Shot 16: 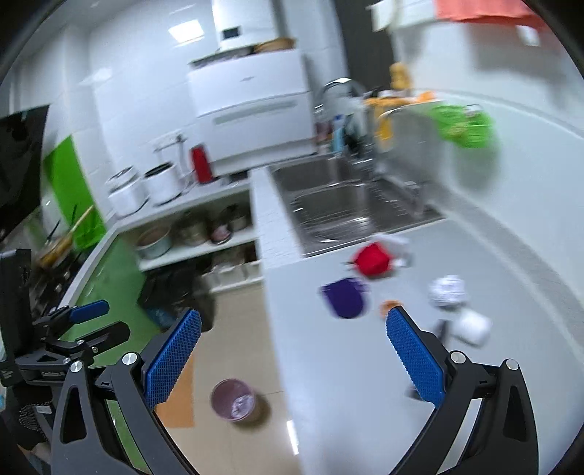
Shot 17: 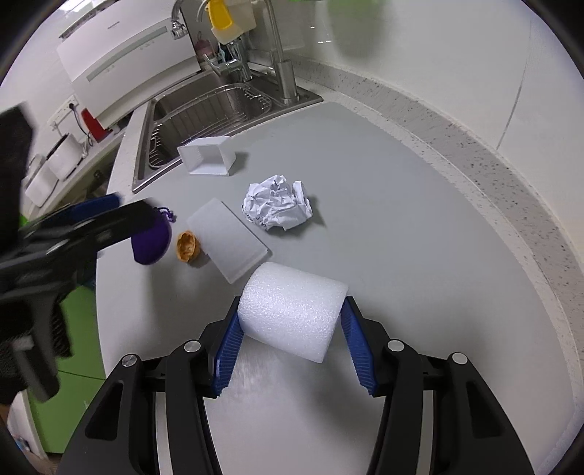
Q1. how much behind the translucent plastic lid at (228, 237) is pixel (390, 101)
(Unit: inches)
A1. Behind the translucent plastic lid at (228, 237), at a greater camera distance, sits pixel (390, 101), by 1.8 inches.

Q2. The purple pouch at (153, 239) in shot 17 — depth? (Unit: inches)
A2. The purple pouch at (153, 239) in shot 17 sits 9.7 inches from the camera.

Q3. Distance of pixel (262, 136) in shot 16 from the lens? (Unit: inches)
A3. Looking through the camera, pixel (262, 136) in shot 16 is about 38.7 inches away.

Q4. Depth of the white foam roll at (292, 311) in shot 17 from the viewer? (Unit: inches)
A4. The range from the camera to the white foam roll at (292, 311) in shot 17 is 3.8 inches.

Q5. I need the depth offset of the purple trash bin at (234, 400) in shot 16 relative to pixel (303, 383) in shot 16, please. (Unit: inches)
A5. Depth-wise, the purple trash bin at (234, 400) in shot 16 exceeds pixel (303, 383) in shot 16 by 24.8 inches.

